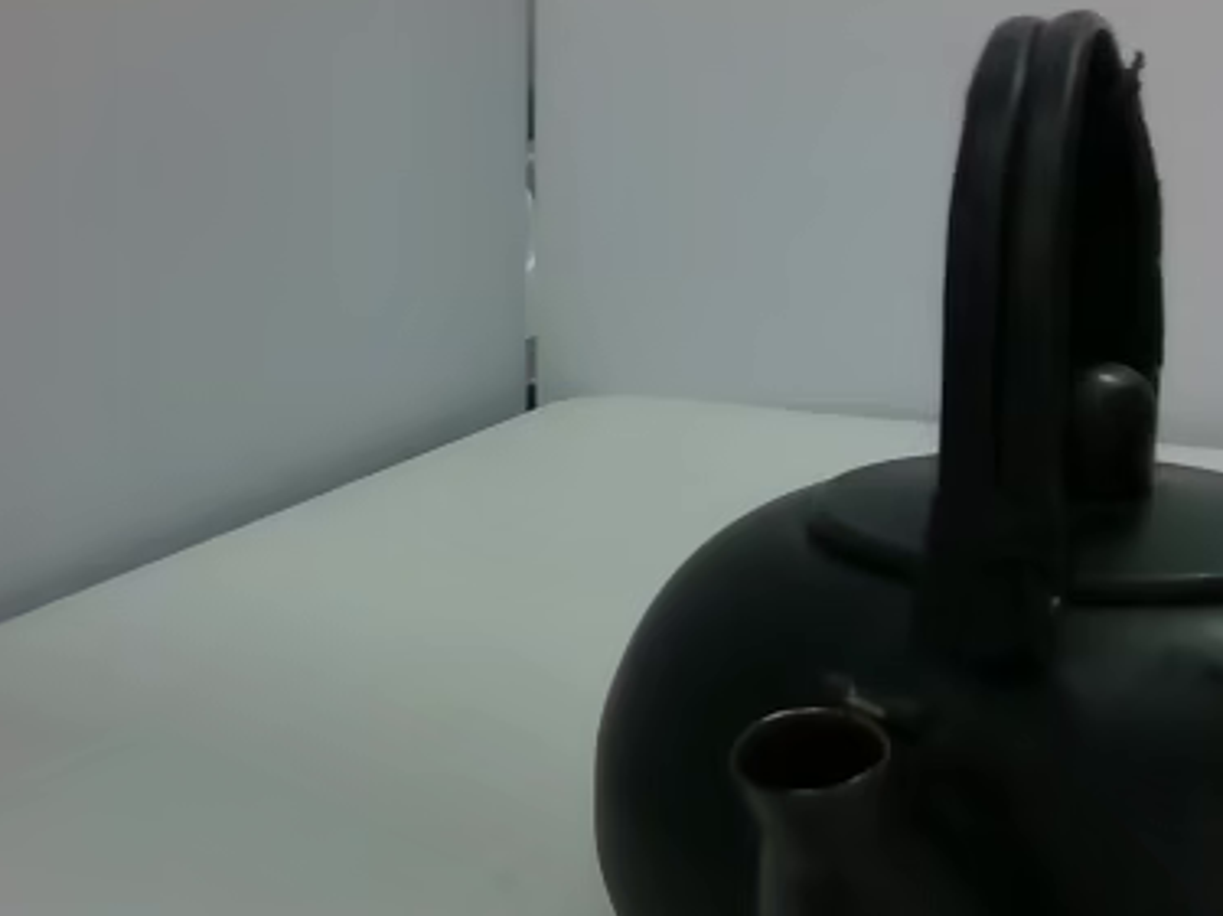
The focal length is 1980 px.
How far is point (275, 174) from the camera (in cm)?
63.6
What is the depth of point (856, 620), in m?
0.266
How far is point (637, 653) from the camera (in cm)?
30.3
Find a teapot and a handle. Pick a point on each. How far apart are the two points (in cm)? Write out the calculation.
Teapot: at (1055, 907), depth: about 24.1 cm
Handle: at (1022, 350), depth: about 24.1 cm
Difference across the image: about 6.7 cm
Depth difference = 24.1 - 24.1 = 0.0 cm
Distance = sqrt(difference across the image^2 + depth difference^2) = sqrt(6.7^2 + 0.0^2) = 6.7 cm
